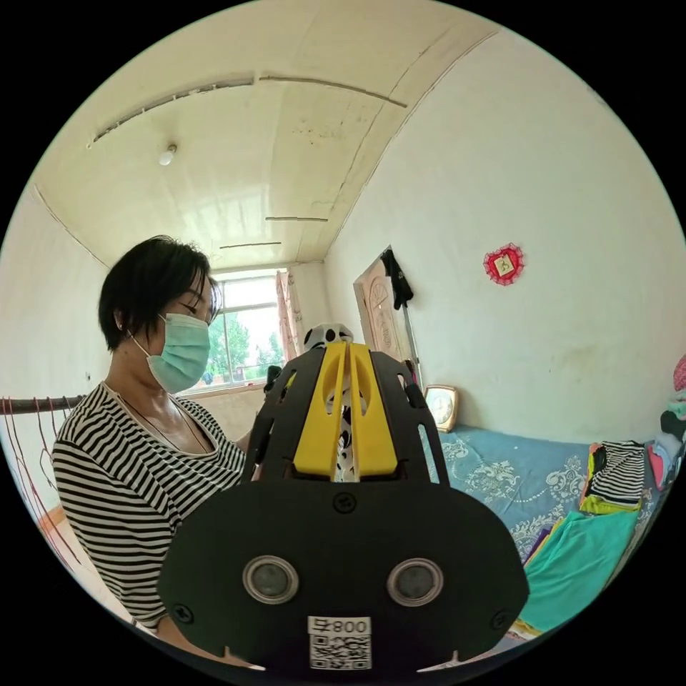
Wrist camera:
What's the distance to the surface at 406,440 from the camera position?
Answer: 0.07 m
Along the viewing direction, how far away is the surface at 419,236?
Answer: 1.42 m
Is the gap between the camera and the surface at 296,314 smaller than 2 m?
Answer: nope
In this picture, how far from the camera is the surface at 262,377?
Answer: 3.40 m
